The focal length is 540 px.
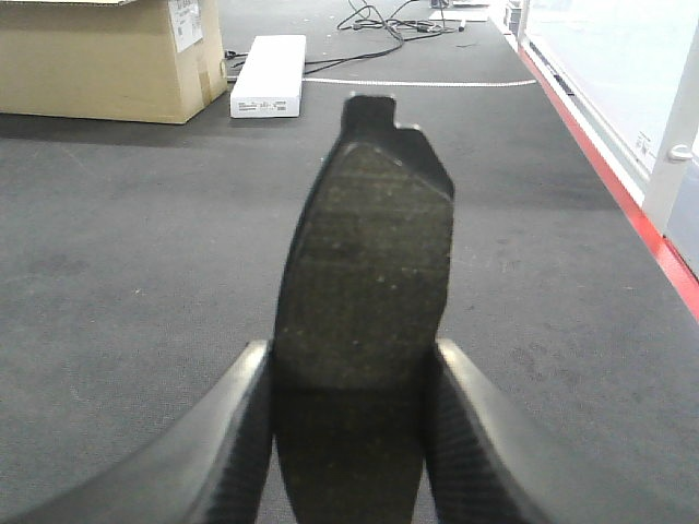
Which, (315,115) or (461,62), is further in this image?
(461,62)

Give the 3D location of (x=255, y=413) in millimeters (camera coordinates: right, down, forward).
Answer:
(-17, 31, 101)

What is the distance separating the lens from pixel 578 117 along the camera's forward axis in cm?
109.9

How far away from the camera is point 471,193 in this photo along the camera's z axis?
0.813 meters

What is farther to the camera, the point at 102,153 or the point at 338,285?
the point at 102,153

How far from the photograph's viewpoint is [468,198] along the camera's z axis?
0.799 m

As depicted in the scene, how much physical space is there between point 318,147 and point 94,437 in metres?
0.637

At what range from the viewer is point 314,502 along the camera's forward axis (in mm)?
133

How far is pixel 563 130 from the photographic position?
102.6cm

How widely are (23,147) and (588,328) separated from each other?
0.955 meters

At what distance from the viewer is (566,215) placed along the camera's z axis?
752 millimetres

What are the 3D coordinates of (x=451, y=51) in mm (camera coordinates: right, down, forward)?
(300, -559, 1584)

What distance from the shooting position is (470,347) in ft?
1.737

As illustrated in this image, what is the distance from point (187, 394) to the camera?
481mm

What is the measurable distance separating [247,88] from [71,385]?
30.30 inches

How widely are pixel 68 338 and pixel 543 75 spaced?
1221mm

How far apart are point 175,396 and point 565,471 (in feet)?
1.499

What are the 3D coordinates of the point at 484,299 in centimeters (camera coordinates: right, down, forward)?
(14.8, 6.1, 59.3)

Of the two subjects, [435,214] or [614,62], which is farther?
[614,62]

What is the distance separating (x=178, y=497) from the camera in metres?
0.068

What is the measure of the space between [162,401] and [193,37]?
818 millimetres

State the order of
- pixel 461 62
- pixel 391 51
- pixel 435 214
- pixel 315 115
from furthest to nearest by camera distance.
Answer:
pixel 391 51, pixel 461 62, pixel 315 115, pixel 435 214

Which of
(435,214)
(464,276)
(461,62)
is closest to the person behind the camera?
(435,214)
